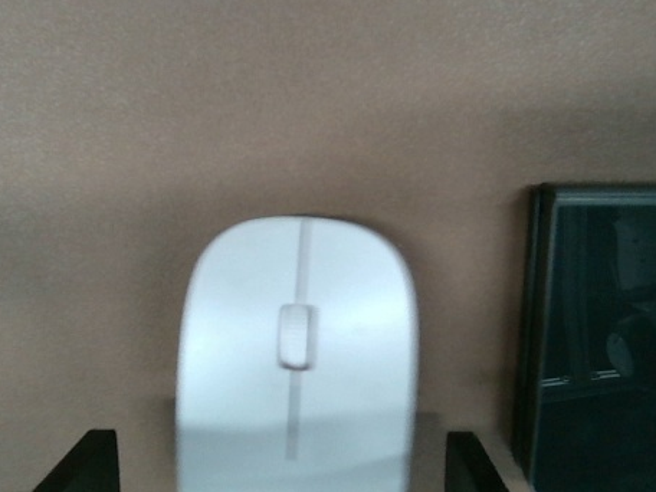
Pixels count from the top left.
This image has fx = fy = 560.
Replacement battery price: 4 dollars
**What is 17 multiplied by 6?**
17 multiplied by 6 is 102.

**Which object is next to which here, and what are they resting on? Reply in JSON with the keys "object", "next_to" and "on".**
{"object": "white computer mouse", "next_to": "dark glossy object", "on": "brown surface"}

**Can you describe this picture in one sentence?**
A white computer mouse with a scroll wheel lies on a plain brown surface, with a dark, glossy, straight-edged object to its right and dark gripper tips at the bottom edge.

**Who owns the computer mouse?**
I can't tell who owns it from the photo.

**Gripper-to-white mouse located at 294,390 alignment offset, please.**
Correction is 0.5 centimeters right and 3.5 centimeters up.

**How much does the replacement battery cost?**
4 dollars

